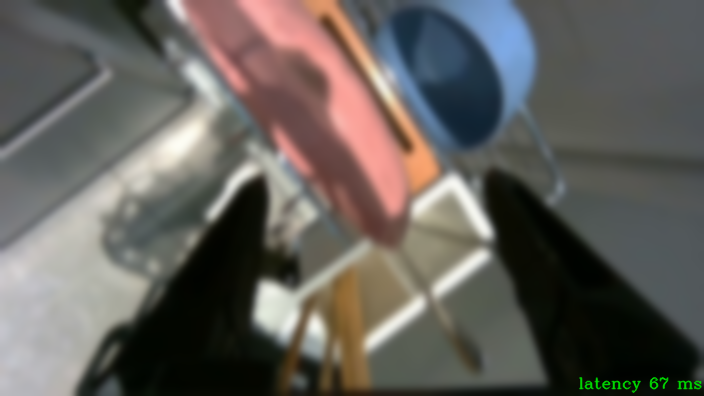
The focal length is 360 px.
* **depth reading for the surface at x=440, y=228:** 12 inches
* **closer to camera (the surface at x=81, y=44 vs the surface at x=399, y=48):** The surface at x=399, y=48
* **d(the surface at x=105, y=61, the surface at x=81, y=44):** 2 inches
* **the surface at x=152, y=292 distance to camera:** 35 inches
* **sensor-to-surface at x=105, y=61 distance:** 15 inches
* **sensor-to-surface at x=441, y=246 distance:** 12 inches
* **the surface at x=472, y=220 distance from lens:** 11 inches
